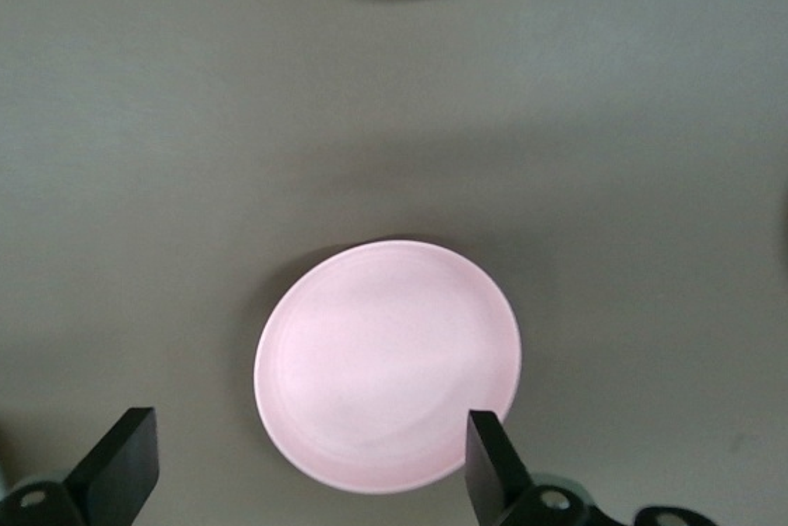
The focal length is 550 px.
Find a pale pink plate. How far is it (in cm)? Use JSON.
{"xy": [391, 338], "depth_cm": 40.5}
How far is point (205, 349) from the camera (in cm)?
38.7
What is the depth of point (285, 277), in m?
0.386
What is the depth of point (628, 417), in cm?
45.1
